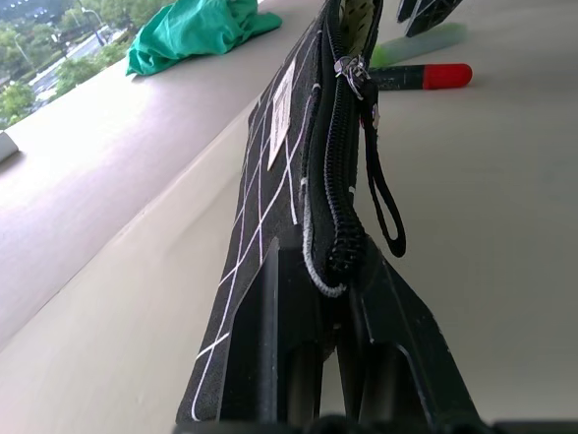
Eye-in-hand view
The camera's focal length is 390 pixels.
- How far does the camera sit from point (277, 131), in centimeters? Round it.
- approximately 15 centimeters
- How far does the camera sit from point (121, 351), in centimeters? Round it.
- approximately 17 centimeters
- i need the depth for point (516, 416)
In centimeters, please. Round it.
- approximately 11 centimeters
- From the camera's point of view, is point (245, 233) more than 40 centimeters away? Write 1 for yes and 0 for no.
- 0
